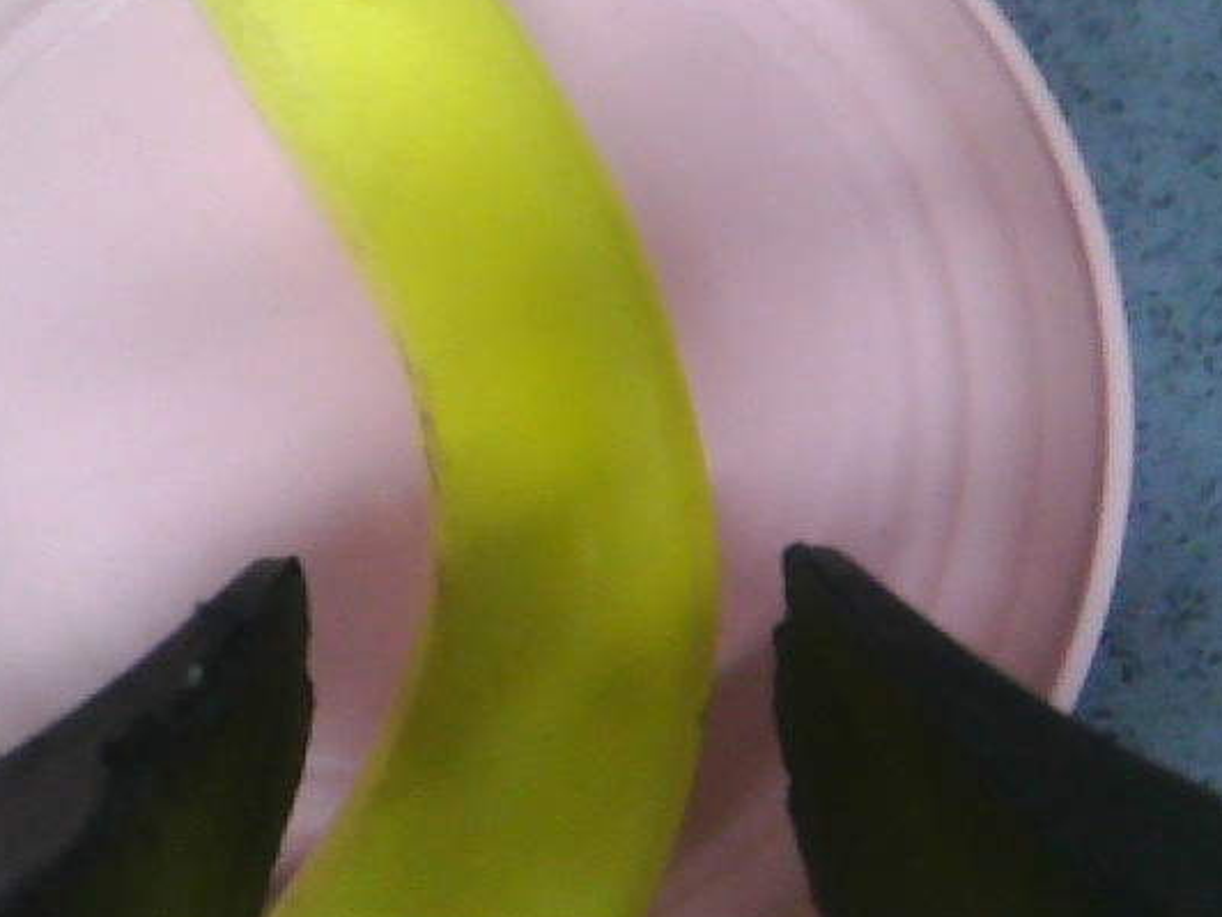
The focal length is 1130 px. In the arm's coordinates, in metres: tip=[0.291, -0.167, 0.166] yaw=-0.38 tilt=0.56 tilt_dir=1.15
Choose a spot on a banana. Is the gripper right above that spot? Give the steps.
Banana: at (508, 823)
Spot straight below the gripper: (523, 670)
Gap right in the picture ≈ -0.001 m
Gap up in the picture ≈ -0.018 m
Picture right, in the arm's axes = (cos(yaw), sin(yaw)) = (cos(-0.38), sin(-0.38)) = (0.929, -0.371)
Picture up, in the arm's axes = (-sin(yaw), cos(yaw)) = (0.371, 0.929)
Move = gap right × picture right + gap up × picture up = -0.001 × (0.929, -0.371) + (-0.018) × (0.371, 0.929) = (-0.008, -0.016) m
Target = tip + move = (0.291, -0.167) + (-0.008, -0.016) = (0.283, -0.183) m
Length of the move = √((-0.008)² + (-0.016)²) = 0.018 m
Lined up (within 0.02 m)? 0.018 < 0.02, so yes
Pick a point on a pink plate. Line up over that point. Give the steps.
Pink plate: at (102, 378)
Spot straight below the gripper: (523, 670)
Gap right in the picture ≈ -0.063 m
Gap up in the picture ≈ 0.039 m
Picture right, in the arm's axes = (cos(yaw), sin(yaw)) = (cos(-0.38), sin(-0.38)) = (0.929, -0.371)
Picture up, in the arm's axes = (-sin(yaw), cos(yaw)) = (0.371, 0.929)
Move = gap right × picture right + gap up × picture up = -0.063 × (0.929, -0.371) + 0.039 × (0.371, 0.929) = (-0.044, 0.060) m
Target = tip + move = (0.291, -0.167) + (-0.044, 0.060) = (0.247, -0.107) m
Length of the move = √((-0.044)² + 0.060²) = 0.074 m
Already lined up (within 0.02 m)? 0.074 ≥ 0.02, so no
